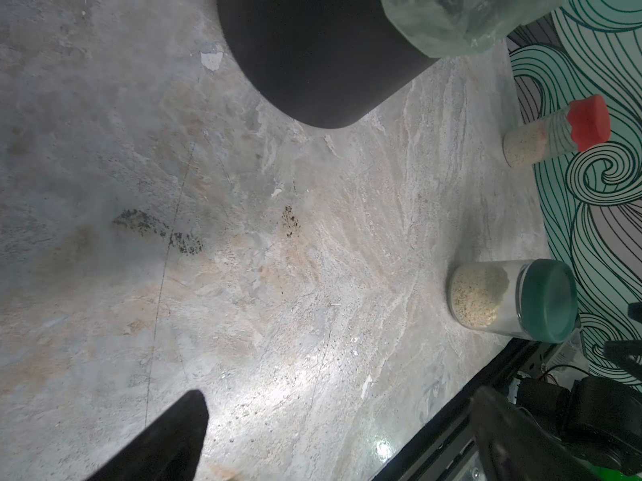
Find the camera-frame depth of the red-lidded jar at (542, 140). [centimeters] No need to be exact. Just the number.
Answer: 41
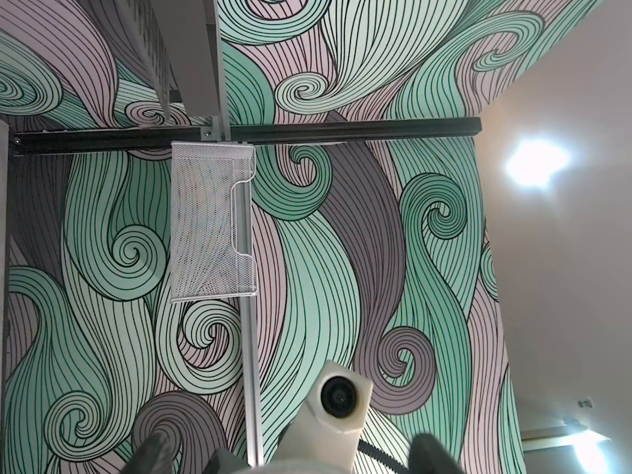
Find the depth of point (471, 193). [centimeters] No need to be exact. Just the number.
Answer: 85
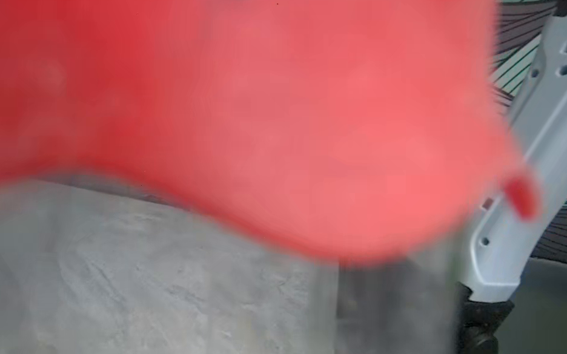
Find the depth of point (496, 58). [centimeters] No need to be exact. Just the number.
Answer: 65
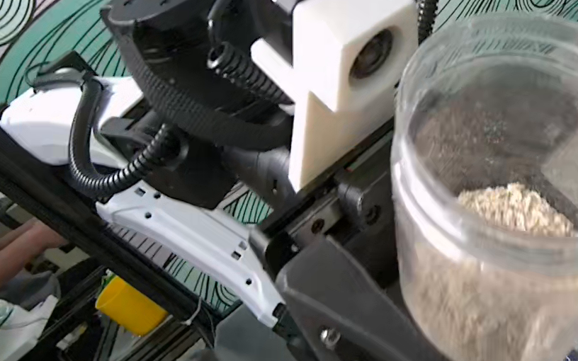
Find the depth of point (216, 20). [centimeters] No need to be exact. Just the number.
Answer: 21
